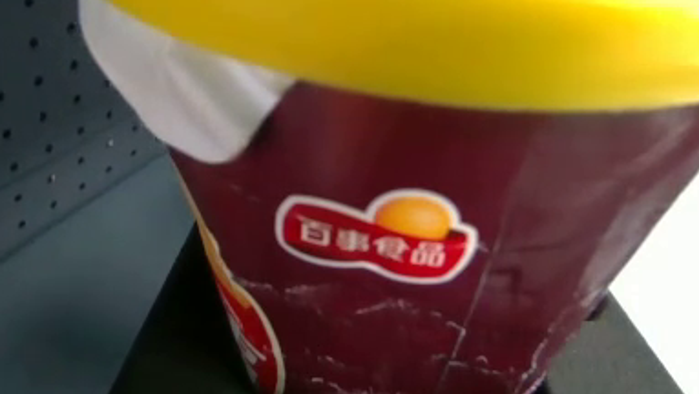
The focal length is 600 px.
[INFO] Euclidean distance the surface at x=57, y=321 to the surface at x=88, y=79 (cm): 14.9
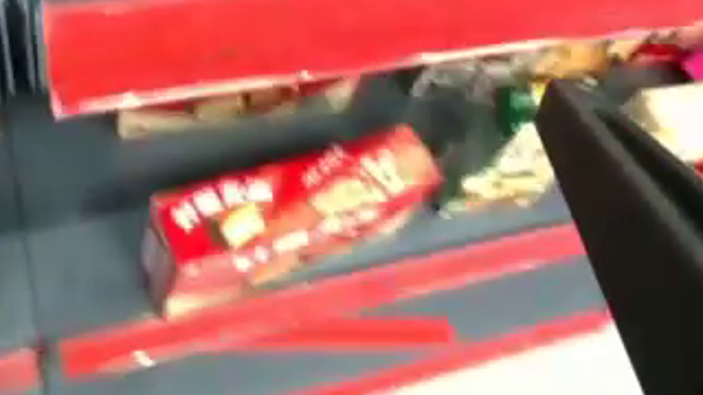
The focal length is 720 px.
[INFO] Euclidean distance the surface at x=88, y=244 to the surface at x=480, y=260 (cm): 37.8
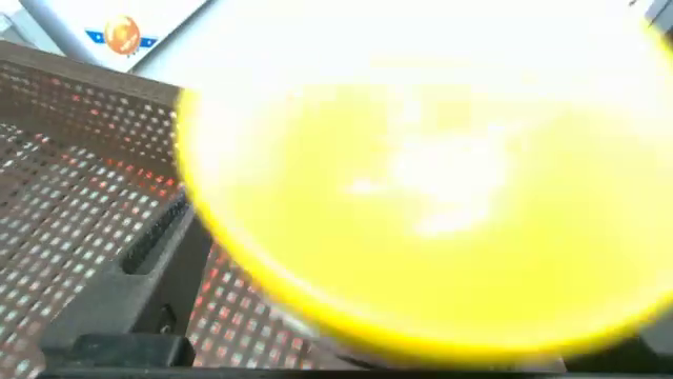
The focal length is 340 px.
[INFO] Euclidean distance the surface at x=217, y=335 to the surface at x=46, y=166 (cm): 22.5
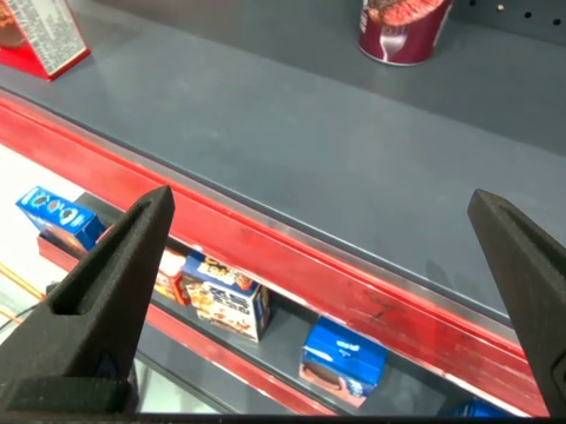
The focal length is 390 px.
[INFO] Euclidean distance the surface at x=427, y=80 to the surface at x=149, y=55 (cm): 25.8
